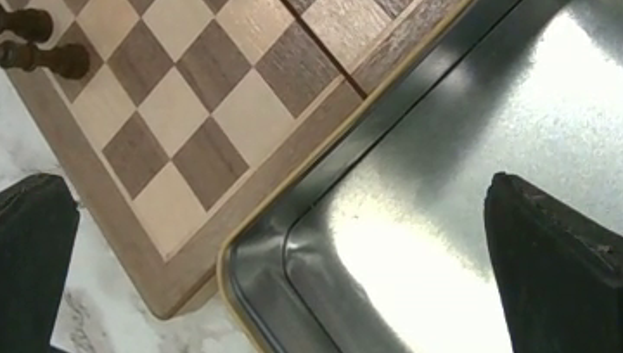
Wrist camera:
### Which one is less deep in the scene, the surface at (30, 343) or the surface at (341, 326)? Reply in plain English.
The nearer one is the surface at (30, 343).

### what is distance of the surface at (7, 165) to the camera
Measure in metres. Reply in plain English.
It's 0.428 m away.

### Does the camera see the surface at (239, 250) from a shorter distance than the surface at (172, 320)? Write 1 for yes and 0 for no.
1

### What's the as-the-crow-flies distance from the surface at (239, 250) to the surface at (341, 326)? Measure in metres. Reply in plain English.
Close to 0.062 m.

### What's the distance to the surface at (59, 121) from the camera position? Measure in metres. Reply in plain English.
The depth is 0.373 m.

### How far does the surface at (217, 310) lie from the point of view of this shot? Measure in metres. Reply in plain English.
It's 0.362 m away.

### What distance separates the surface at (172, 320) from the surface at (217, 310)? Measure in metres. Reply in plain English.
I'd say 0.029 m.

